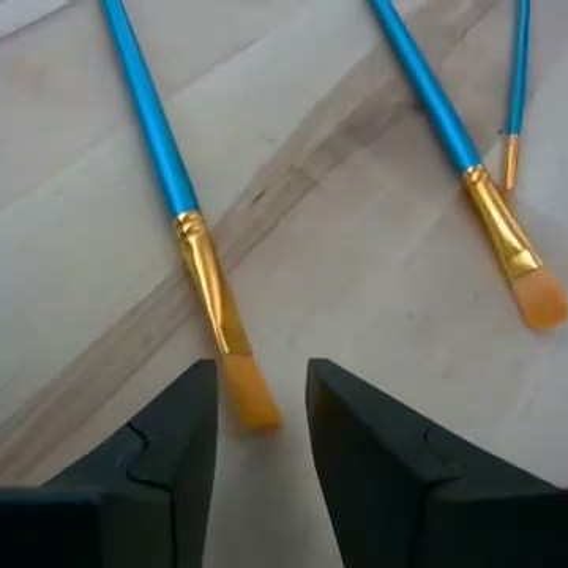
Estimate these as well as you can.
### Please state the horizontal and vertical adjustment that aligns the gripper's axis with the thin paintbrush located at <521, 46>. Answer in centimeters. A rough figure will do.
You'd move 11 cm right and 8 cm up.

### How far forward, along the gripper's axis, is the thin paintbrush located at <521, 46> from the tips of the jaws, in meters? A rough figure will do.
The thin paintbrush located at <521, 46>: 0.13 m.

